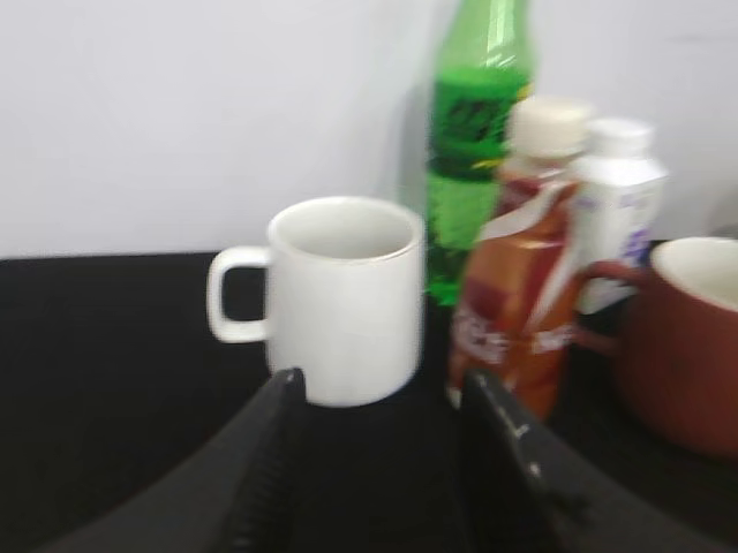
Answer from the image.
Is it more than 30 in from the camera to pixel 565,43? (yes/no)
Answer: no
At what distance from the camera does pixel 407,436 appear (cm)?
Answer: about 27.1 cm
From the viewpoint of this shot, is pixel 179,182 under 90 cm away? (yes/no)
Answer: yes
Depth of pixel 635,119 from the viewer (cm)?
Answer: about 43.8 cm
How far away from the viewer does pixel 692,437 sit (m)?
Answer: about 0.263 m
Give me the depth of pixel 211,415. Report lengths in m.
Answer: about 0.278 m
